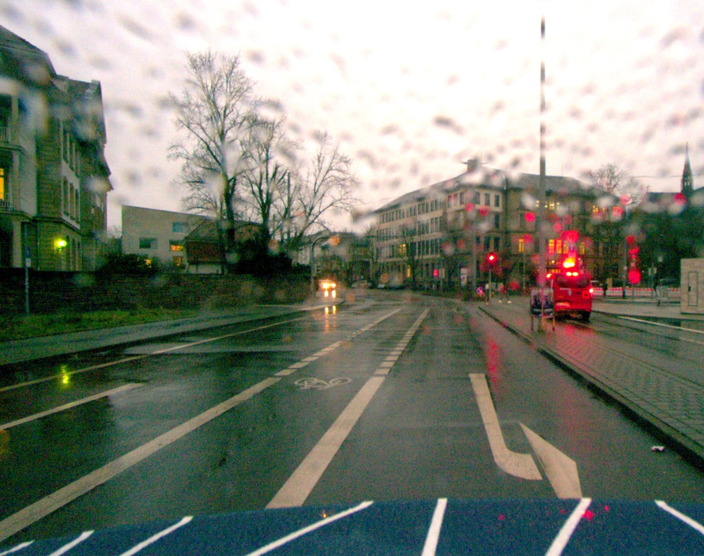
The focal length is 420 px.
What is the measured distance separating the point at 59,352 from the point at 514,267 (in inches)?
2635

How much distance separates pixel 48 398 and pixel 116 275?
2137cm

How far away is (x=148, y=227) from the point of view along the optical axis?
87.2 meters

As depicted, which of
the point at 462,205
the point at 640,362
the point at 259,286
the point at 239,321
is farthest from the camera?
the point at 462,205

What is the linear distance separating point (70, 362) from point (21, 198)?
93.5 feet

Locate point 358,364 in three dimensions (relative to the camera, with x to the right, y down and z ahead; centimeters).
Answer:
(24, 186, 921)

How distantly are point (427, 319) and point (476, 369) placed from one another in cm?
1135

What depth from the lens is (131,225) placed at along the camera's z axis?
86320 mm

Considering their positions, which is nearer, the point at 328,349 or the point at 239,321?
the point at 328,349

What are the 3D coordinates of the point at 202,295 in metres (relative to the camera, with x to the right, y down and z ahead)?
(-9.33, 1.22, 31.16)

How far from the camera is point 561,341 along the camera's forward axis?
9.85 m

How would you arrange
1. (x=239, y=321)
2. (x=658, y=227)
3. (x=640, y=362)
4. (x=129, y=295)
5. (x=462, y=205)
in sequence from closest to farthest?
(x=640, y=362), (x=239, y=321), (x=129, y=295), (x=658, y=227), (x=462, y=205)

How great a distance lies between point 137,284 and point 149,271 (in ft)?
3.19

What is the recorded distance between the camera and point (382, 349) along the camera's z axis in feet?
36.8

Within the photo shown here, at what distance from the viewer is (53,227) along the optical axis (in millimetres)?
36891

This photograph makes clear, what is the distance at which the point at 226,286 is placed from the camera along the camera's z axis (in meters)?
32.6

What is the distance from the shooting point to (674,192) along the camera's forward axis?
60.1m

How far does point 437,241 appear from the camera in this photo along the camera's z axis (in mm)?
69710

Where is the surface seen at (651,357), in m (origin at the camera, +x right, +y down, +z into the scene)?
(6.47, 1.73, 7.98)

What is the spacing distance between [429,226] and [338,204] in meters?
42.9

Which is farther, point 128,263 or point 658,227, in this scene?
point 658,227

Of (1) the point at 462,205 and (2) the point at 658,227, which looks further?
(1) the point at 462,205

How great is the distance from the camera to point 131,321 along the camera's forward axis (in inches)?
790
